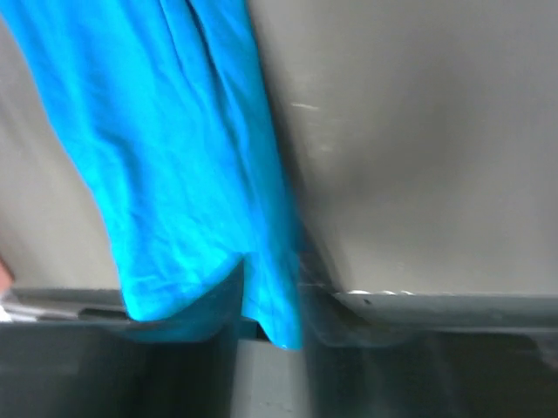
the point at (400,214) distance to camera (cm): 13.3
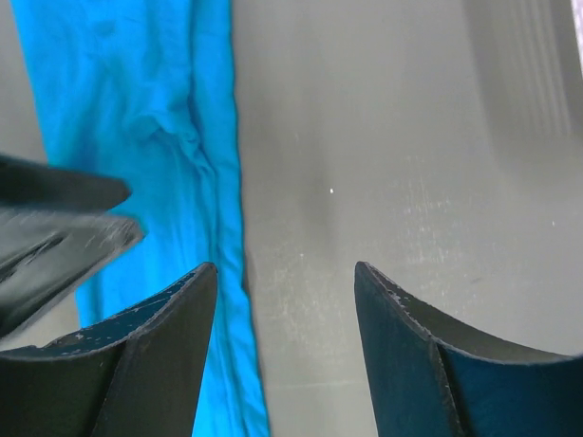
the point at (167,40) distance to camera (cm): 25.5
